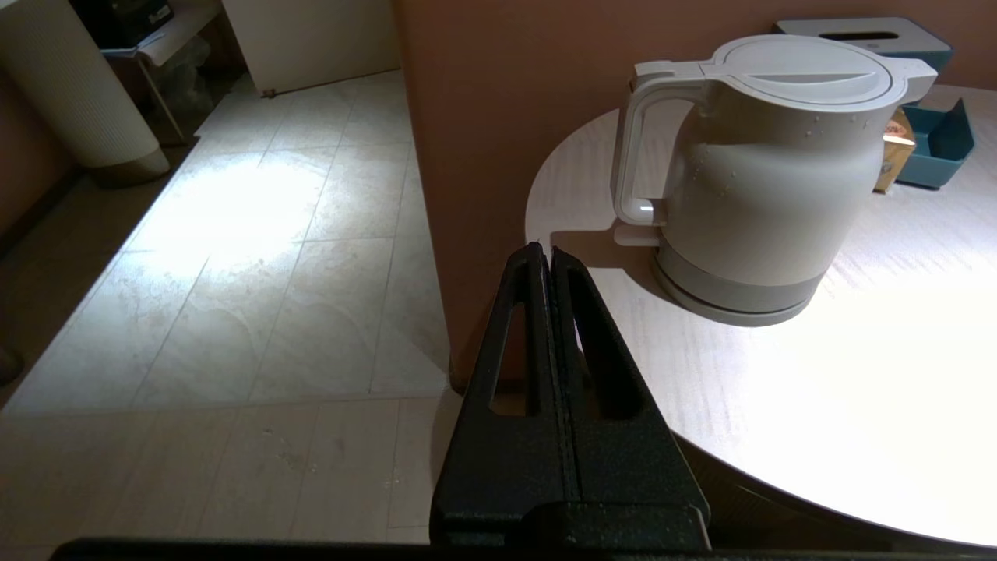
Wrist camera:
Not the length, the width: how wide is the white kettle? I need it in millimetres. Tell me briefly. Around 182 millimetres, I'd say.
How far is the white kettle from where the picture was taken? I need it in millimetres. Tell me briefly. About 329 millimetres from the camera.
